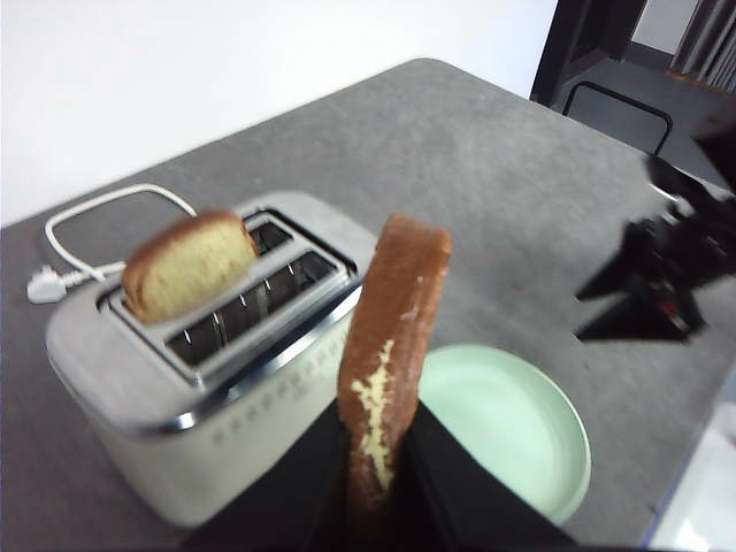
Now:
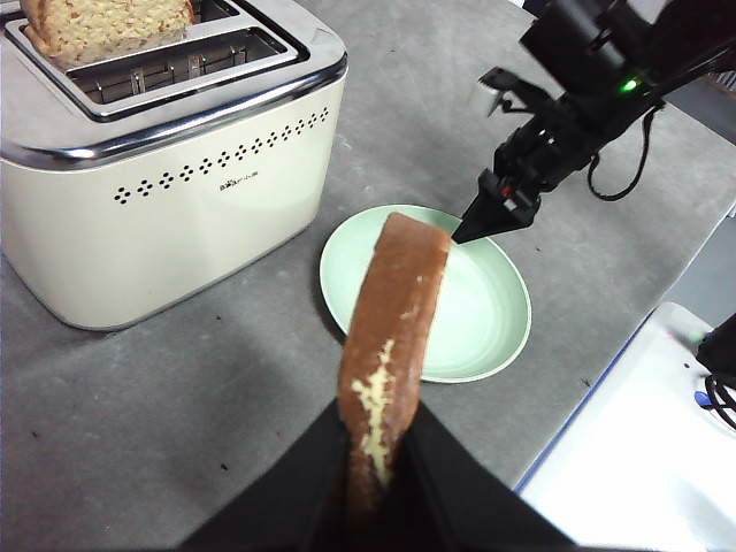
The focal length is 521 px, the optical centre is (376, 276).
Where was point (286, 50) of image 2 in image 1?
[337, 267]
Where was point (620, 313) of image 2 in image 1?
[677, 426]
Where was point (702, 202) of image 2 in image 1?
out of view
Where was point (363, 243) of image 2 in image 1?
[419, 391]
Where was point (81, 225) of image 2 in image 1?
[187, 466]
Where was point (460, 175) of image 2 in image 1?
[500, 298]
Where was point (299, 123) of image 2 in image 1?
hidden
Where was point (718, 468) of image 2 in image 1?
out of view
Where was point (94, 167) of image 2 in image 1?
[197, 429]
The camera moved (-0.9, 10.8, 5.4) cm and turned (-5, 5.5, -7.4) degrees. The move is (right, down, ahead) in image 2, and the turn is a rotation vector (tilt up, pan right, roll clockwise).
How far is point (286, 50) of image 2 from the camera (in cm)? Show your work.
Match in image 1: (337, 267)
Lens distortion: small
Without the rotation = (337, 267) rotated by (5, -5.5, 7.4) degrees = (290, 213)
Shift in y = 213 − 50 = 163 px
Pixels from centre = 213 − 276 = -63 px
Depth = (focal length × move down − pixels from centre × move ahead) ÷ shift = (521 × 10.8 − (-63) × 5.4) ÷ 163 = (5626.8 − (-340.2)) ÷ 163 = 5967 ÷ 163 = 36.6 cm
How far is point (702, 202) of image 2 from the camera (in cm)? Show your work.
Match in image 1: out of view, so can't triangulate
Estimated depth ≈ 73.1 cm
